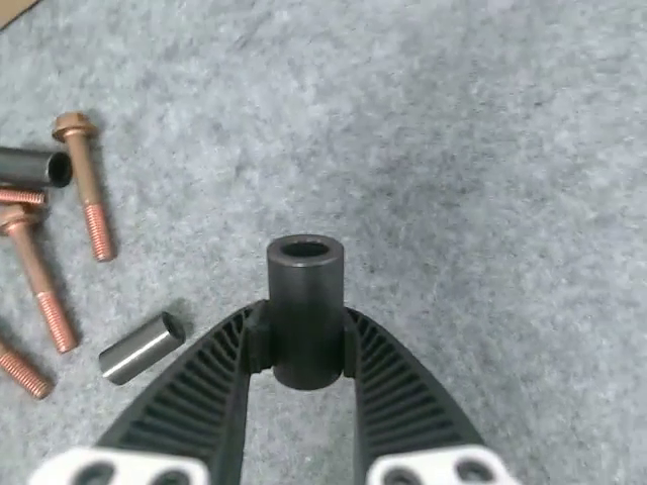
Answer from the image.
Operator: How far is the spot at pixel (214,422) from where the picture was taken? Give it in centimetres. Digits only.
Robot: 8.6
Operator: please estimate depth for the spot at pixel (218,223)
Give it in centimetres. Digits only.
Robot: 22.4
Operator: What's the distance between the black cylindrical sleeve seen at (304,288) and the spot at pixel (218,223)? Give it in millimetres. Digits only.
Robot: 126
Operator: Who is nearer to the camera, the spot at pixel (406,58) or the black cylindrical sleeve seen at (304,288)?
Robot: black cylindrical sleeve seen at (304,288)
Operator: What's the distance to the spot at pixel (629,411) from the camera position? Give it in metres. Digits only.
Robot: 0.195
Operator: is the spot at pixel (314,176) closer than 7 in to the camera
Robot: no
